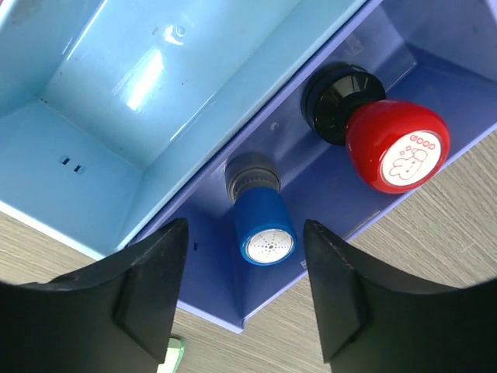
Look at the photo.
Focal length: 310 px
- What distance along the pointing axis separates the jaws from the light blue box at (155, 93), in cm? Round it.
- The light blue box at (155, 93): 6 cm.
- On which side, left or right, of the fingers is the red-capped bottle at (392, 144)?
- For the red-capped bottle at (392, 144), it's right.
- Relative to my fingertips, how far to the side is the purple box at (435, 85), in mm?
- Should be 93 mm right.
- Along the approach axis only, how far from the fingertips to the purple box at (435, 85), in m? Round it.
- 0.05 m along the approach axis.
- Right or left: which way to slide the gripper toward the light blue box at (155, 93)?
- left
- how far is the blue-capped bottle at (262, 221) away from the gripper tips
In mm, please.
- approx 14 mm
